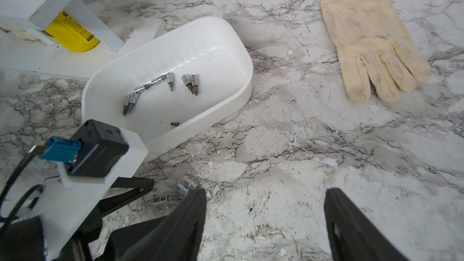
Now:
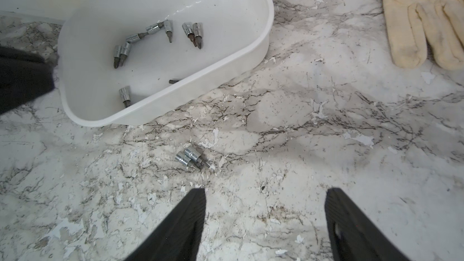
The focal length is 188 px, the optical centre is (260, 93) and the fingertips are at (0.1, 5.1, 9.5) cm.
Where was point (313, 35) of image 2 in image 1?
[286, 80]
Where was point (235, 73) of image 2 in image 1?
[226, 113]
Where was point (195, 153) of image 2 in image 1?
[193, 184]
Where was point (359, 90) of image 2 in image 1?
[324, 121]
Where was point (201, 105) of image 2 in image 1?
[198, 142]
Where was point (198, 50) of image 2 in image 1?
[195, 96]
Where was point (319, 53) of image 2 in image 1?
[292, 94]
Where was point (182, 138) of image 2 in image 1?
[181, 172]
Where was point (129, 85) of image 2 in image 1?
[136, 129]
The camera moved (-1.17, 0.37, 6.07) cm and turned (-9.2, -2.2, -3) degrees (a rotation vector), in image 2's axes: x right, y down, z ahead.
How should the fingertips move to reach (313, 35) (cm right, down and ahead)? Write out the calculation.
Match in image 1: (286, 80)
Lens distortion: small
Without the rotation = (286, 80) rotated by (9.2, 2.2, 3) degrees = (296, 51)
Disparity in x = 296 - 313 = -17 px
Pixels from centre = 296 - 260 = 36 px
Depth = (focal length · move right - pixels from centre · move ahead) / disparity = (188 · (-1.17) - 36 · 6.07) / (-17) = (-219.96 - 218.52) / (-17) = -438.48 / (-17) = 25.8 cm
Right of the camera ≈ 7.3 cm
Down from the camera ≈ -7.4 cm
From the fingertips = (right, down, depth) - fingertips = (7.3, -7.4, 25.8) - (0.1, 5.1, 9.5) = (7.2, -12.5, 16.3) cm
Between the fingers? no
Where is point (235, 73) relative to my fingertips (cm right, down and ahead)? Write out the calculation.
Match in image 1: (226, 113)
Lens distortion: small
Without the rotation = (226, 113) rotated by (9.2, 2.2, 3) degrees = (233, 81)
Disparity in y = 81 - 73 = 8 px, too small to triangulate
Depth ≈ 22.7 cm
Right of the camera = (x - centre x) · depth / focal length = (235 - 260) · 22.7 / 188 = -3.0 cm
Down from the camera = (y - centre y) · depth / focal length = (73 - 93) · 22.7 / 188 = -2.4 cm
From the fingertips = (right, down, depth) - fingertips = (-3.0, -2.4, 22.7) - (0.1, 5.1, 9.5) = (-3.1, -7.5, 13.2) cm
Between the fingers? no
